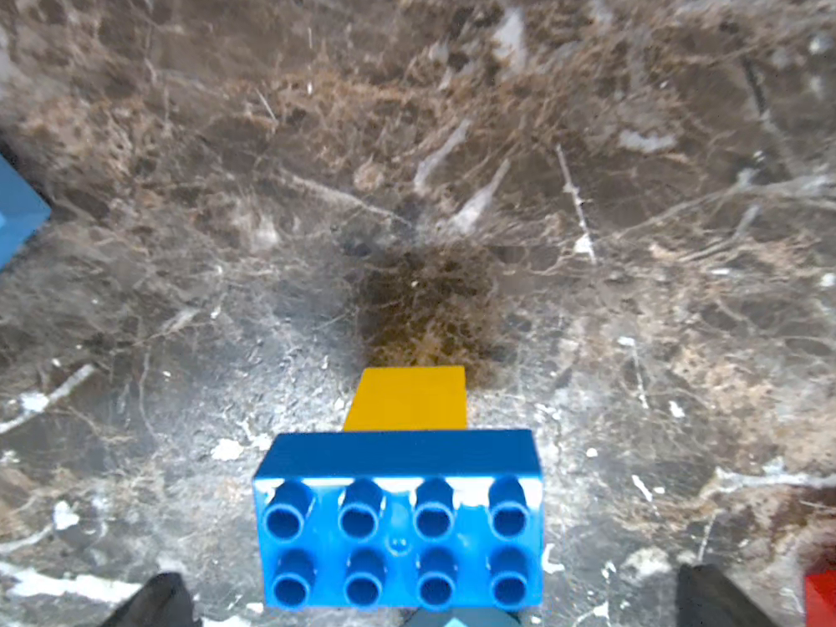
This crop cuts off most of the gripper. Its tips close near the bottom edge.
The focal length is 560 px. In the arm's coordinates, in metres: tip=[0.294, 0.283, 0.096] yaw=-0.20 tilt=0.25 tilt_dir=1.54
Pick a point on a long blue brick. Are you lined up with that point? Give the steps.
Long blue brick: at (396, 517)
Spot straight below the gripper: (443, 511)
Error right in the image ≈ -0.010 m
Error up in the image ≈ -0.004 m
Image right, in the arm's axes = (cos(yaw), sin(yaw)) = (cos(-0.20), sin(-0.20)) = (0.980, -0.199)
Image up, in the arm's axes = (-sin(yaw), cos(yaw)) = (0.199, 0.980)
Move = error right · image right + error up · image up = -0.010 · (0.980, -0.199) + (-0.004) · (0.199, 0.980) = (-0.011, -0.002) m
Goal = tip + move = (0.294, 0.283) + (-0.011, -0.002) = (0.283, 0.281) m
Length of the move = √((-0.011)² + (-0.002)²) = 0.011 m
Lined up (within 0.02 m)? 0.011 < 0.02, so yes
